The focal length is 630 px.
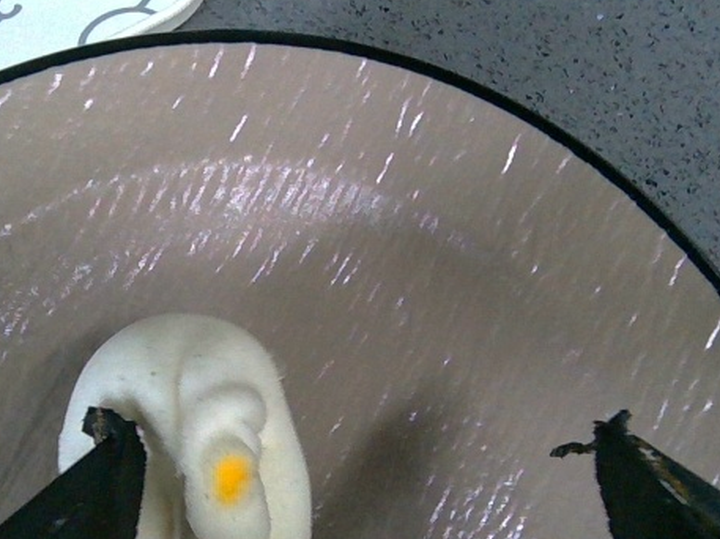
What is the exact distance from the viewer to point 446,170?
152 mm

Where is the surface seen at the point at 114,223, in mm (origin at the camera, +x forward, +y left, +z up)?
(143, 57, 11)

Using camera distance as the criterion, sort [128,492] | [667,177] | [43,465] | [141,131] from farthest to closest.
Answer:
[667,177]
[141,131]
[43,465]
[128,492]

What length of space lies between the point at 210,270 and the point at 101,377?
0.153 feet

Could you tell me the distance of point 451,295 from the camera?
0.149 metres

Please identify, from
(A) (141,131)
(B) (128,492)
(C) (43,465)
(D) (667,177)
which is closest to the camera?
(B) (128,492)

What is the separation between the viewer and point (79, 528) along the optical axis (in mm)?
72

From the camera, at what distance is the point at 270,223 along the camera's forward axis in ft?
0.497

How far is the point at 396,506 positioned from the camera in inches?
5.08

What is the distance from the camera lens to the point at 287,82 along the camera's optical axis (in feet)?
0.492

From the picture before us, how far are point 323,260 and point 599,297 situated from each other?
0.205ft

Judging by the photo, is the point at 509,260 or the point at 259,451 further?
the point at 509,260

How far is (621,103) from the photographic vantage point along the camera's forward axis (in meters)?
0.230

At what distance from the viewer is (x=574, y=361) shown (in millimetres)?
141

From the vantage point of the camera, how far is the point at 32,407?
0.127 meters

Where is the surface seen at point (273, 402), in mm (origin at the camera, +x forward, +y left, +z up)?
(109, 15, -23)

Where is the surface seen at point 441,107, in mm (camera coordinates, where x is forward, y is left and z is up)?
(151, -19, 37)

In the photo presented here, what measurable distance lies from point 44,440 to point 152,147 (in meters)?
0.070

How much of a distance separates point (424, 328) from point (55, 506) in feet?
0.301

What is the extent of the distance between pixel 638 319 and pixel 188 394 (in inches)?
3.78

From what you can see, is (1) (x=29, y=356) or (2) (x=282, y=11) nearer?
(1) (x=29, y=356)

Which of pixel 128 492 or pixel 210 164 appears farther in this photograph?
pixel 210 164

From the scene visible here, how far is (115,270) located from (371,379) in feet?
0.209
